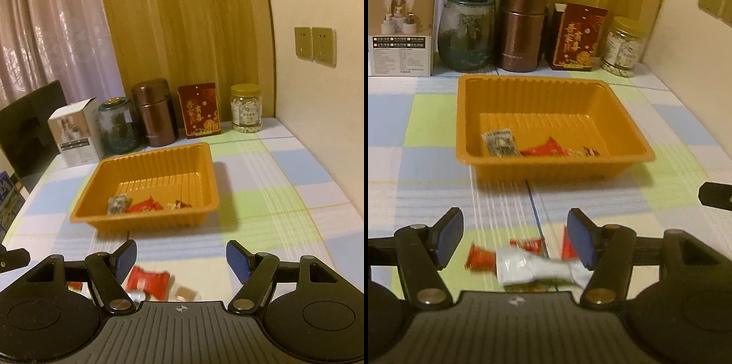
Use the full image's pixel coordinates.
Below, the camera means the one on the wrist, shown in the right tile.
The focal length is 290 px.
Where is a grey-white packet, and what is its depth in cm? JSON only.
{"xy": [500, 142], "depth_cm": 42.0}
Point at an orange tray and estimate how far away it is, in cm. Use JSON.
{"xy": [555, 162], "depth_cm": 34.3}
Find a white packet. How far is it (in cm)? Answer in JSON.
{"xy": [536, 268], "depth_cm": 27.7}
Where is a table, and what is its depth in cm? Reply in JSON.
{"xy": [370, 116], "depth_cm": 45.2}
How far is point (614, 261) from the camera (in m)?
0.08
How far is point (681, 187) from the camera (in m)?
0.43
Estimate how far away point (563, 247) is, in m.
0.32
